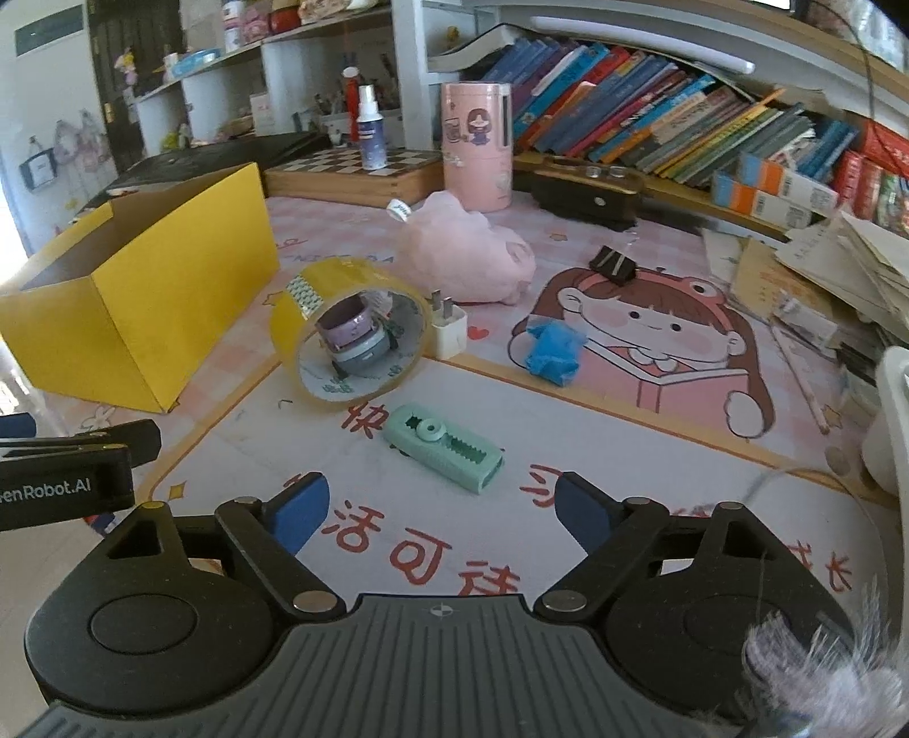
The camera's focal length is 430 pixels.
1. Toward the white plug at pixel (x=449, y=332), how far does the mint green cutter at pixel (x=443, y=449) need to go in each camera direction: left/right, up/down, forward/back?
(A) right 0.4 centimeters, up 6.5 centimeters and forward 6.4 centimeters (B) right 0.4 centimeters, down 6.5 centimeters and forward 6.4 centimeters
(A)
2. To get the white plug to the chessboard box at pixel (x=358, y=173), which way does it have to go in the frame: down or up?
(A) up (B) down
(A)
3. In terms of the image's left and right, which way does the white plug go to reach the dark case at pixel (x=586, y=188)?
(A) left (B) right
(B)
4. Starting at the yellow tape roll in the picture, would you move down or up to reach the dark case at pixel (x=586, y=188)?
(A) up (B) down
(A)
